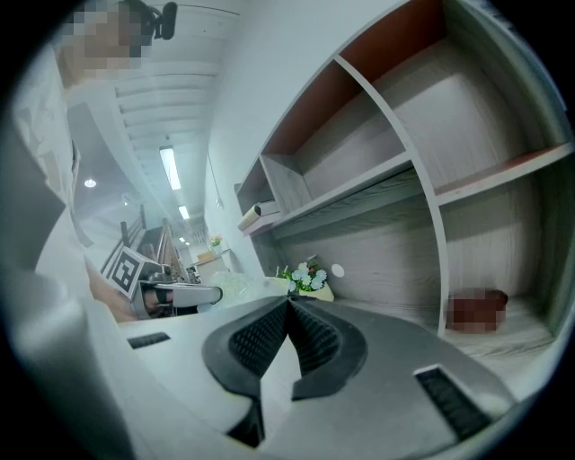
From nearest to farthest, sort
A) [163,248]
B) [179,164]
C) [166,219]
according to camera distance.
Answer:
1. [179,164]
2. [163,248]
3. [166,219]

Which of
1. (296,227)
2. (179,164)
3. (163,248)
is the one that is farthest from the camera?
(163,248)

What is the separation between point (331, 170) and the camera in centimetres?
35.9

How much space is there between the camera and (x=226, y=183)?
1.186 m

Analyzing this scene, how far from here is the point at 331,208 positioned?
38.4 centimetres

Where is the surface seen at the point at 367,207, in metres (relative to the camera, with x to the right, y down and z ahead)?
(0.195, -0.049, 0.305)

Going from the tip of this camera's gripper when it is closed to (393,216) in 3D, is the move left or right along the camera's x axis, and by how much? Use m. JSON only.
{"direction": "right", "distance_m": 0.249}

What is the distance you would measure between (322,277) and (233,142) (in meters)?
1.032

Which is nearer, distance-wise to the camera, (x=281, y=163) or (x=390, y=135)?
(x=390, y=135)

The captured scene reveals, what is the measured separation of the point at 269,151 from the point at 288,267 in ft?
1.735

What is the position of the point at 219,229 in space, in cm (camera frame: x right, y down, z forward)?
(-110.0, 4.1, 205.3)

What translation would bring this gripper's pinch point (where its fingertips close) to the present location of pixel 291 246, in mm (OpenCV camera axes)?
(24, 36, 502)

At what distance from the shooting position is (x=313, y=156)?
39.3cm

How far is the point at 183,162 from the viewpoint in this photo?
194.3cm

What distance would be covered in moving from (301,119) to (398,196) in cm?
29.2

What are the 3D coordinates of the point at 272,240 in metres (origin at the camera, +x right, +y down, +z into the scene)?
(-0.077, 0.068, 0.681)

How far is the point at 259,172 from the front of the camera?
19.73 inches

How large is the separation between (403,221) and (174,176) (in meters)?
2.830

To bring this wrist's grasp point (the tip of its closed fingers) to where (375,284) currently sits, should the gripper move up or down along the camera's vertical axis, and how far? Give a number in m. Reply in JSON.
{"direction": "down", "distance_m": 0.113}

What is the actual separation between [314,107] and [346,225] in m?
0.316

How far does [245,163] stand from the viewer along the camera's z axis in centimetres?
78.1

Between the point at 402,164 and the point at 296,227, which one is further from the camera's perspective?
the point at 296,227

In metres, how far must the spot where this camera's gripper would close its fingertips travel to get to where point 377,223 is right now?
0.304

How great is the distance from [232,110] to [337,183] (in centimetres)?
98.1

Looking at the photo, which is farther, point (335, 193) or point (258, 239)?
point (258, 239)

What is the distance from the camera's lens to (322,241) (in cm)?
45.5

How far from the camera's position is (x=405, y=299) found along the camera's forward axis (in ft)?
0.874
